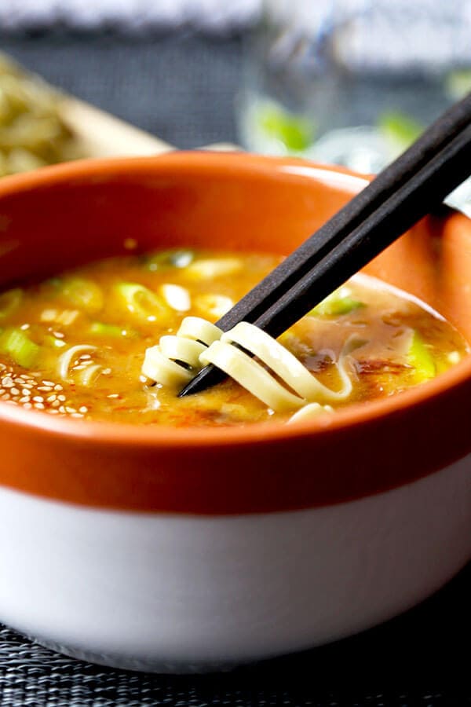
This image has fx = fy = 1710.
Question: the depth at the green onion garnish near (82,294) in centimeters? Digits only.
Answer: 51.5

